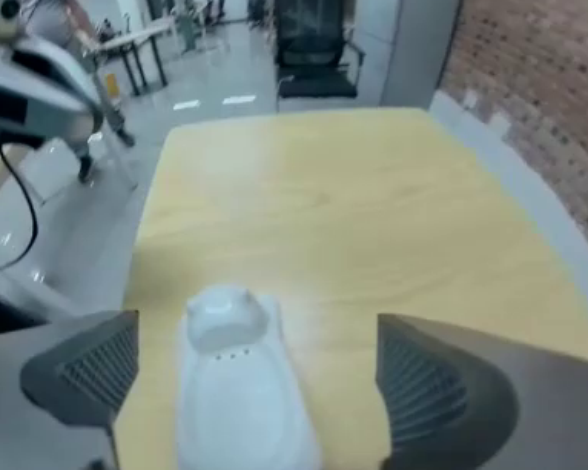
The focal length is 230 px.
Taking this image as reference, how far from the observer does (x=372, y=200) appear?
0.307m

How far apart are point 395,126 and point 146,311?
0.510 meters

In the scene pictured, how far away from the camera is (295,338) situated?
207mm

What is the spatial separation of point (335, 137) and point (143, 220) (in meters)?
0.339

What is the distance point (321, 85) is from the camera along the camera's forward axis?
118.6cm

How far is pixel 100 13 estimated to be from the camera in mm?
2715

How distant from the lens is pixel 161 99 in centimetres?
219.6

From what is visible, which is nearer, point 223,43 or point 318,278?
point 318,278

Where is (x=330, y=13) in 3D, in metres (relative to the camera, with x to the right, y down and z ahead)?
(0.292, -1.394, 1.094)

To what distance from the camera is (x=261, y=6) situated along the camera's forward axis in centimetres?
375.9

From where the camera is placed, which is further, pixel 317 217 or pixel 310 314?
pixel 317 217

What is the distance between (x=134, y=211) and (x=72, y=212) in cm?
53.7

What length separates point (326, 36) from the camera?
3.925 feet

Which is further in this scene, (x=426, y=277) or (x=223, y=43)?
(x=223, y=43)

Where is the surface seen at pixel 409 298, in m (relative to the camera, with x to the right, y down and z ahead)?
(0.119, 0.067, 0.234)

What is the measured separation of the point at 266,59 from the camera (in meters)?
2.946

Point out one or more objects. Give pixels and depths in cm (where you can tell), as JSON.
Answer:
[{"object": "white soap dish", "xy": [237, 404]}, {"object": "light wooden table", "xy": [332, 205], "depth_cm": 29.9}]

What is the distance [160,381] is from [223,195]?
22.7 cm
